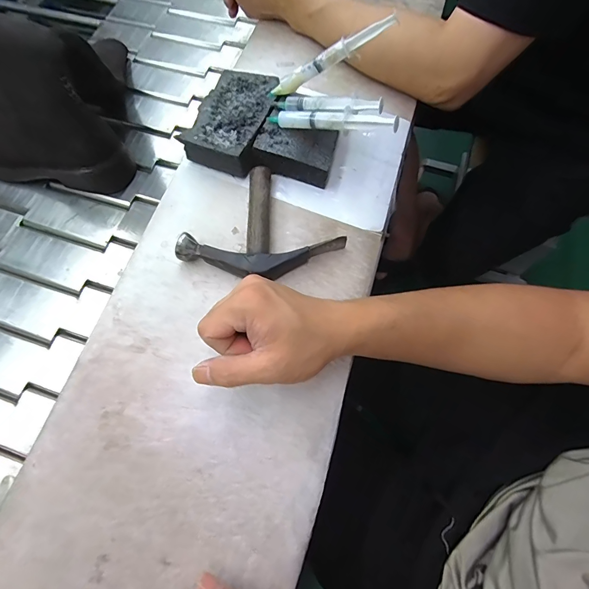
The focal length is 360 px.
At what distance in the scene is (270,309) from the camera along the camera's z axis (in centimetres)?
27.0

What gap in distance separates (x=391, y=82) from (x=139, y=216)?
0.37 metres

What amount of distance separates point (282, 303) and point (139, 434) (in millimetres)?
178

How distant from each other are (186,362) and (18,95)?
0.33 meters

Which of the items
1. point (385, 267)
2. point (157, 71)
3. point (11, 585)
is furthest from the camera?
point (385, 267)

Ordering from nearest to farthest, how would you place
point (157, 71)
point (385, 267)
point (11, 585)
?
1. point (11, 585)
2. point (157, 71)
3. point (385, 267)

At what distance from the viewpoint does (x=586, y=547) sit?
282 millimetres

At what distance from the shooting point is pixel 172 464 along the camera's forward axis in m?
0.31

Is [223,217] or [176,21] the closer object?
[223,217]

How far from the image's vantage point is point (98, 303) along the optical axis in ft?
1.38

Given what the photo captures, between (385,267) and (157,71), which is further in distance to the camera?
(385,267)

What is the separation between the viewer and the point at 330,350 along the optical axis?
282 mm

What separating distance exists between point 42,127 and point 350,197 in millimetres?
351

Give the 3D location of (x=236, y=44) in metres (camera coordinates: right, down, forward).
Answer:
(-0.095, -0.410, 0.586)

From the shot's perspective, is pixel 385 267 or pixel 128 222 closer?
pixel 128 222

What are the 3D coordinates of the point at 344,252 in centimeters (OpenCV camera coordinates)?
(5.3, -4.5, 38.2)

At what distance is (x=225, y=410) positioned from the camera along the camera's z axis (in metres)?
0.33

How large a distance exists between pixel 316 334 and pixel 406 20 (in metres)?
0.39

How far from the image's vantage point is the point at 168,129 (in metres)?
0.52

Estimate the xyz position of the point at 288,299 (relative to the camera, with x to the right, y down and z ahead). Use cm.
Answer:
(-0.5, 0.4, 28.4)

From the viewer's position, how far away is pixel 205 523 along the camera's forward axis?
293 mm

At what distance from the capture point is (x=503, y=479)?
0.37 m

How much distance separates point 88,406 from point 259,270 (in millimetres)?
199
